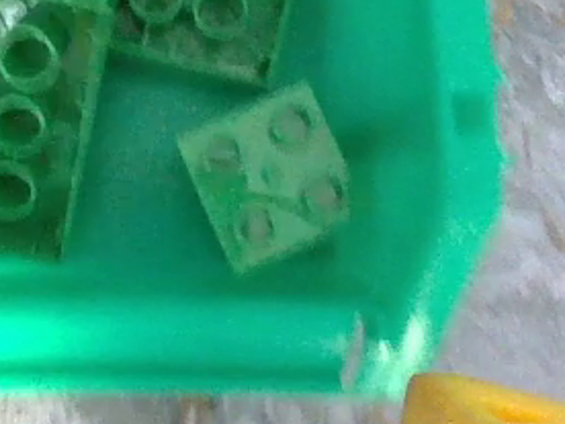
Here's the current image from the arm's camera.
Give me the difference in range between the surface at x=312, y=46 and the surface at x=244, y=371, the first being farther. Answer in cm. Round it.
4 cm.

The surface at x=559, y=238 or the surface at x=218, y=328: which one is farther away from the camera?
The surface at x=559, y=238.

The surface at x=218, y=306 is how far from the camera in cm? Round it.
17 cm.

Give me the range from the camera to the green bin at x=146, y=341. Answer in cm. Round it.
17 cm.

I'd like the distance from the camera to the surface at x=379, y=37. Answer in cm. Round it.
17 cm.

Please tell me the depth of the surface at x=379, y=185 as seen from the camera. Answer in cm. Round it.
17 cm.

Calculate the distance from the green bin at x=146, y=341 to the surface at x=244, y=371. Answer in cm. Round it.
2 cm.

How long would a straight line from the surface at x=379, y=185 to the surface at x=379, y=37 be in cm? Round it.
3 cm.

